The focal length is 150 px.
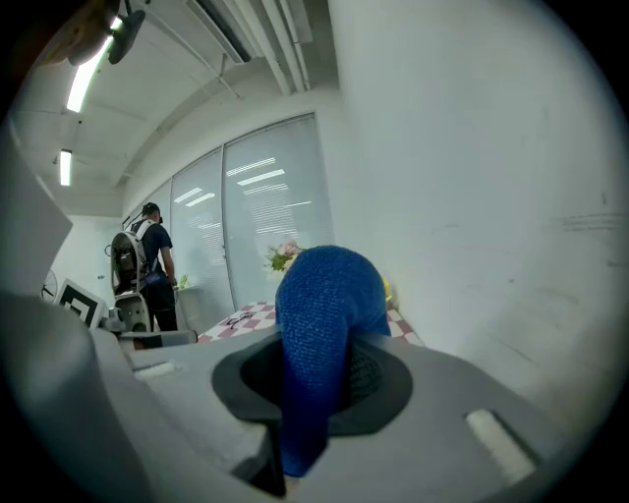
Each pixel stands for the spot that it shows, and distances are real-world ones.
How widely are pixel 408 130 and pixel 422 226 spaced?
0.912ft

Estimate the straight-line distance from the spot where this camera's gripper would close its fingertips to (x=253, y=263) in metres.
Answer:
1.374

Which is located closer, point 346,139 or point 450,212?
point 450,212

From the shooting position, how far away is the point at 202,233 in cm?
145.5

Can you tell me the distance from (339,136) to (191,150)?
200.4 cm

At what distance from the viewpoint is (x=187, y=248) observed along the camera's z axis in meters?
1.521

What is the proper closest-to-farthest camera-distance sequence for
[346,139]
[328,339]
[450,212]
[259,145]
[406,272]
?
[328,339] → [450,212] → [406,272] → [346,139] → [259,145]

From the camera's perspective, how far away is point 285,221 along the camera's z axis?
4.197 feet

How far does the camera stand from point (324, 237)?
1.222 metres

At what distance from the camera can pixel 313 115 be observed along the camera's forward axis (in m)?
1.190

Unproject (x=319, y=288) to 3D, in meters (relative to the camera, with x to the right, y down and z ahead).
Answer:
(0.003, 0.020, 0.079)

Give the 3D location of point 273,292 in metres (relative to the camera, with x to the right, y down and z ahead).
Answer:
(-0.385, 0.385, 1.323)

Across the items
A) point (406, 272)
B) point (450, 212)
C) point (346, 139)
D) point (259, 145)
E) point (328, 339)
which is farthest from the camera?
point (259, 145)

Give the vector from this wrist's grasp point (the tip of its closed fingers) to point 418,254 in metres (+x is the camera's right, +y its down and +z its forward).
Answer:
(0.308, -0.041, 0.276)

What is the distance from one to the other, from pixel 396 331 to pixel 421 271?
20.9cm

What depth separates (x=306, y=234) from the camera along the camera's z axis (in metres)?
1.250

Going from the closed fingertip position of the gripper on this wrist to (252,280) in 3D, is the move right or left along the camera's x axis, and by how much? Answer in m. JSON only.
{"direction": "left", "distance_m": 0.604}

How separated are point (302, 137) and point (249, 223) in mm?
987

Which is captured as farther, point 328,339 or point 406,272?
point 406,272

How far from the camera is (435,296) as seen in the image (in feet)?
0.978

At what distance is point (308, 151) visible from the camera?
121.9 cm

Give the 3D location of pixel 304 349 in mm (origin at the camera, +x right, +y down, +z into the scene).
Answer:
(-6, 51, 69)

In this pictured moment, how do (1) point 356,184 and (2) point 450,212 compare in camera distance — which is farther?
(1) point 356,184

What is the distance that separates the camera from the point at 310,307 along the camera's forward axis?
0.248ft

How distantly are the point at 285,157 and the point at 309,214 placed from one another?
62.4 cm

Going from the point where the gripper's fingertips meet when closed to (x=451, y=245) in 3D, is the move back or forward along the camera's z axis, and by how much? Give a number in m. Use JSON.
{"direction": "forward", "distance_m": 0.134}

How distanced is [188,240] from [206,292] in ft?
2.275
